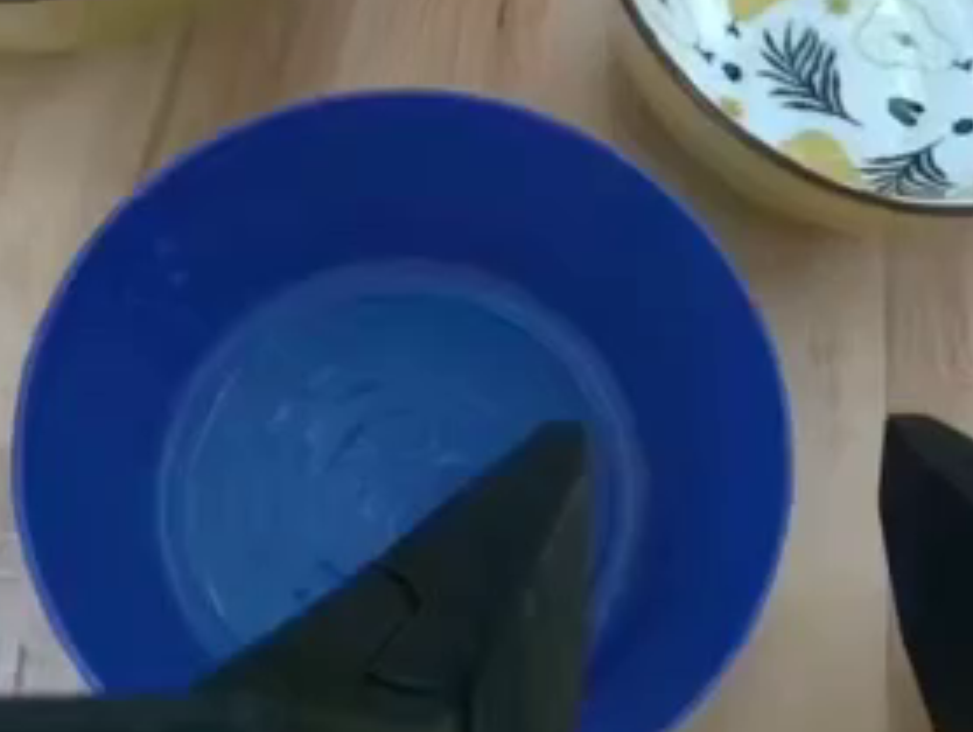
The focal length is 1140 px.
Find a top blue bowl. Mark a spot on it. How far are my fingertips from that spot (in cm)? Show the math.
Where the fingertips would meet: pixel (750, 475), depth ≈ 11.0 cm
Top blue bowl: pixel (400, 281), depth ≈ 22.8 cm
Forward = object depth - fingertip depth = 22.8 - 11.0 = 11.8 cm
Right of the fingertips ≈ -5.9 cm
Down from the fingertips ≈ -1.8 cm
Distance = √(forward² + right² + down²) = √(11.8² + (-5.9)² + (-1.8)²) = 13.3 cm
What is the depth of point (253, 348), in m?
0.218
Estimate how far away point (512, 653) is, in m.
0.068
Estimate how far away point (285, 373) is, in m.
0.218
